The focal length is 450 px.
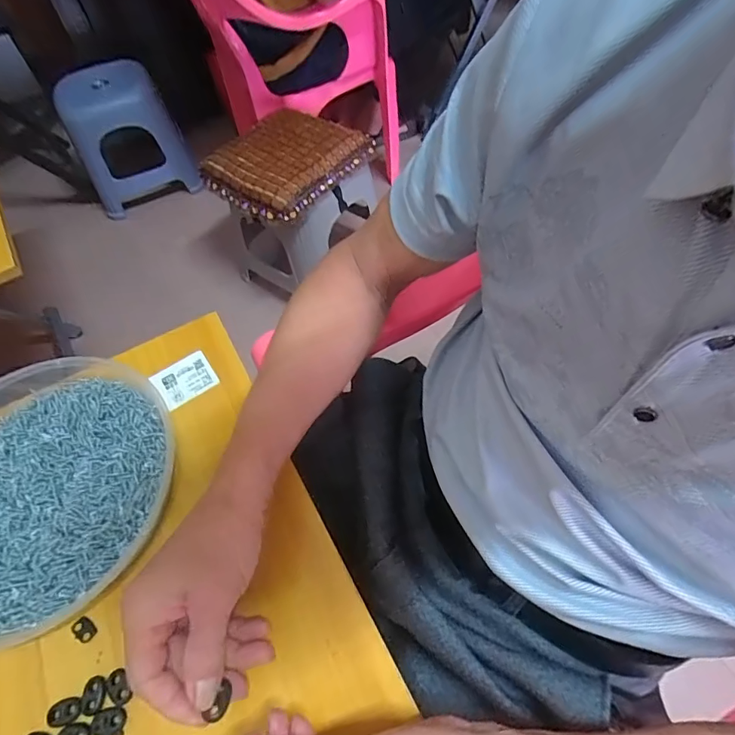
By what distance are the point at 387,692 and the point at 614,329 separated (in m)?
0.27

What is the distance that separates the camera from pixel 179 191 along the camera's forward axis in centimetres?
137.7

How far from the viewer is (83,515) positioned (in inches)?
14.14

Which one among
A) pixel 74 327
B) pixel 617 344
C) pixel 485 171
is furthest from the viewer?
pixel 74 327

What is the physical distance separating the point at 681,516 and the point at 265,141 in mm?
975

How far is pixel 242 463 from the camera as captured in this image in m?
0.30

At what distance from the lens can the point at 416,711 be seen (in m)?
0.29

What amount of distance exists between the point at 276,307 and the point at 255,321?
0.07 metres

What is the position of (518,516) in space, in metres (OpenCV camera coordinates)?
(0.101, 0.100, 0.307)

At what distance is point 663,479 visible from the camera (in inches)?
9.28

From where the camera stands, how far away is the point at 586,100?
9.01 inches

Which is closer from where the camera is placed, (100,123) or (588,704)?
(588,704)

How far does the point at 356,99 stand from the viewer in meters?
1.36

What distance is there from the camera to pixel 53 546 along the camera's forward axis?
0.34 meters

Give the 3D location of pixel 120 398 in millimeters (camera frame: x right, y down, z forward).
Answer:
(-225, 28, 408)

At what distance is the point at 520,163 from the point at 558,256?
0.06m

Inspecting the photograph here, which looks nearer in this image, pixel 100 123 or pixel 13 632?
pixel 13 632

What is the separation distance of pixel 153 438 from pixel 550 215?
0.35m

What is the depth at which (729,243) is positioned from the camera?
177 mm

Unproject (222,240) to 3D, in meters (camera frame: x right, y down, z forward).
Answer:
(-0.393, -0.343, 1.213)

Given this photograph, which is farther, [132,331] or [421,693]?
[132,331]

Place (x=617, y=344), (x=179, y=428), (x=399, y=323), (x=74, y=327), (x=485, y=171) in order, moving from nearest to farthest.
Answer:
(x=617, y=344) < (x=485, y=171) < (x=179, y=428) < (x=399, y=323) < (x=74, y=327)

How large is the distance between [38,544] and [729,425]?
451 mm
